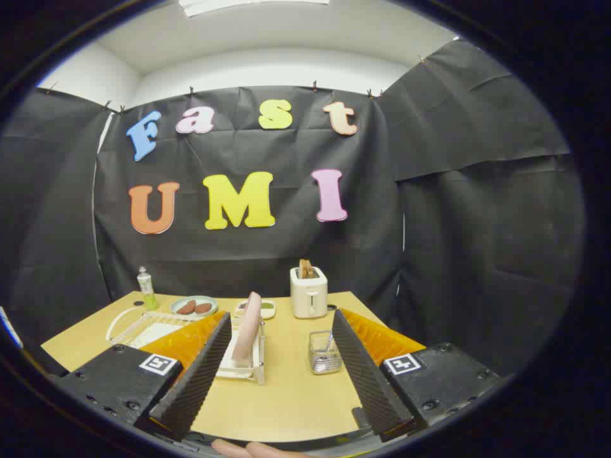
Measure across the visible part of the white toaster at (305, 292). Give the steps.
Real span ≈ 12.2 cm
Edges: (290, 293), (327, 292)
Span in pixels = √((327 - 290)² + (293 - 292)²) = 37 px
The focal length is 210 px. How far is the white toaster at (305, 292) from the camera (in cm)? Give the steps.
Depth = focal length · real span / span in pixels = 210 · 12.2 / 37 = 69.2 cm
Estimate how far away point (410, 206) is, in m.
0.93
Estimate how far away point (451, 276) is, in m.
0.65
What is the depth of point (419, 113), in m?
0.69
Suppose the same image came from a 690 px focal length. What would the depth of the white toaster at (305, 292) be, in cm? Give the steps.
Depth = focal length · real span / span in pixels = 690 · 12.2 / 37 = 227.5 cm
